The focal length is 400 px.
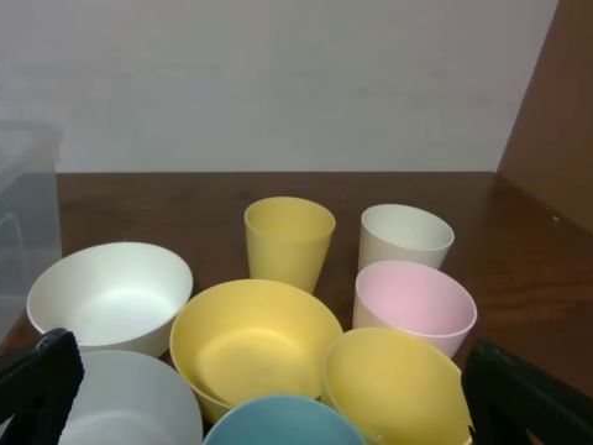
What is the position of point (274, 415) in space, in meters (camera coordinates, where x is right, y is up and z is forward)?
(-0.011, -0.093, 0.193)

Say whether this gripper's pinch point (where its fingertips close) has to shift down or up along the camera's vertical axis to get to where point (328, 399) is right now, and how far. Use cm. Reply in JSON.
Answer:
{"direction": "down", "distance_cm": 5.4}

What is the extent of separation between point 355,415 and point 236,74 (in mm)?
463

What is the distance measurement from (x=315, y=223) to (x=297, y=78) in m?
0.298

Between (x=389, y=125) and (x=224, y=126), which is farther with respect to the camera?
(x=389, y=125)

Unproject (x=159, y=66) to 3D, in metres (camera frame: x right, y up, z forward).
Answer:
(-0.185, 0.211, 0.526)

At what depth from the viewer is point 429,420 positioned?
23.0 cm

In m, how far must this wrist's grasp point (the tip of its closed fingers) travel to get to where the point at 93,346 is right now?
0.203

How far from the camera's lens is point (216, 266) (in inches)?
16.23

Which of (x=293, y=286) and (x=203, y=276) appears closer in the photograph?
(x=293, y=286)

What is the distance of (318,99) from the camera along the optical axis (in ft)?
1.972

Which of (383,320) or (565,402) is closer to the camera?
(565,402)

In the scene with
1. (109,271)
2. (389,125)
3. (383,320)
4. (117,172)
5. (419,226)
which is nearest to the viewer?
(383,320)

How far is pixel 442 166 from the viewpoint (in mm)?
710

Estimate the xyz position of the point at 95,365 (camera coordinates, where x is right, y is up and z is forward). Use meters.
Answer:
(-0.126, -0.089, 0.241)

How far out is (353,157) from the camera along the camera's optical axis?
66.2cm

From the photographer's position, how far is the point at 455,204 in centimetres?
60.7

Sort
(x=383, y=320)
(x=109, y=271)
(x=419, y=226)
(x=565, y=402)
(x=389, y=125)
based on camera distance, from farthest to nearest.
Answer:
(x=389, y=125)
(x=419, y=226)
(x=109, y=271)
(x=383, y=320)
(x=565, y=402)

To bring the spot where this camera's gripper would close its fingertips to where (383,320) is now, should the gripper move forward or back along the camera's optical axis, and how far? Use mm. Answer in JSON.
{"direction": "forward", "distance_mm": 151}

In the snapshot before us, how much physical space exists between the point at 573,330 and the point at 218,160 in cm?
47.9

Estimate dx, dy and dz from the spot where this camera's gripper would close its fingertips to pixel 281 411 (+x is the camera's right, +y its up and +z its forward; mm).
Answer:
(0, -56, 98)

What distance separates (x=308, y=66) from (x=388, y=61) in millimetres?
122

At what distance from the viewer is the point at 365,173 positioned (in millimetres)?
674

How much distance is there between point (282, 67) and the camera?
22.26 inches

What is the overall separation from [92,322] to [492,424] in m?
0.319

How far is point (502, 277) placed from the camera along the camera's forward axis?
455 millimetres

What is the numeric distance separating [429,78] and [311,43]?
0.195 meters
